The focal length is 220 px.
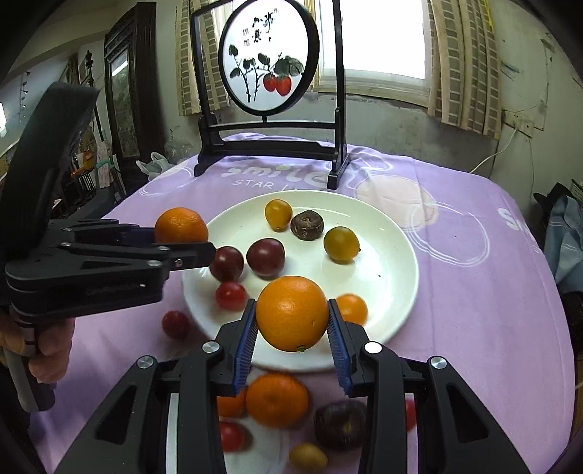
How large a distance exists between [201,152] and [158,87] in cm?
127.4

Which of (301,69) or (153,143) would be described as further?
(153,143)

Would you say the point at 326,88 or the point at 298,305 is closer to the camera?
the point at 298,305

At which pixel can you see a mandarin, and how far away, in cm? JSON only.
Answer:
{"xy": [181, 223], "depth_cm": 14.4}

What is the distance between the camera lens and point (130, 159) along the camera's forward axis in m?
1.293

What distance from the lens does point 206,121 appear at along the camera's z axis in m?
0.482

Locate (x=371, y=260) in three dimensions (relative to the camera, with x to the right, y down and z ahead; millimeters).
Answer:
(93, 15, 257)

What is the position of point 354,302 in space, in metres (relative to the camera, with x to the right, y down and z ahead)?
(0.052, 0.045, 0.179)

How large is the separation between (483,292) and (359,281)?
168mm

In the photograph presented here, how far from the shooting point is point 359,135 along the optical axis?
3.112ft

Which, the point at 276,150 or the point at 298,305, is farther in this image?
the point at 276,150

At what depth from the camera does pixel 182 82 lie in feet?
2.736

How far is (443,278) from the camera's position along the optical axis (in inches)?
8.97

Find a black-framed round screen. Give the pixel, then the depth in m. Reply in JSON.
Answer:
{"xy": [270, 66], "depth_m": 0.339}

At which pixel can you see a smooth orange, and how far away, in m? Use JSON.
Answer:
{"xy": [292, 303], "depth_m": 0.100}

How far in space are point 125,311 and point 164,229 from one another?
17.4cm

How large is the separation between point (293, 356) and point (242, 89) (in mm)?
544

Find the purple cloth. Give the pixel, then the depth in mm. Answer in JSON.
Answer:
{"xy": [474, 292], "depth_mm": 203}

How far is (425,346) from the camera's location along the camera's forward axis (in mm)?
175

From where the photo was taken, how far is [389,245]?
260 millimetres

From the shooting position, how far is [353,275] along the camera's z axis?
0.245 m

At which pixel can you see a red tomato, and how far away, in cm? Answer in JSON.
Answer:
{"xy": [175, 323], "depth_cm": 19.0}

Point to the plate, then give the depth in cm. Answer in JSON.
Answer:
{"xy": [386, 266], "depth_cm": 24.6}
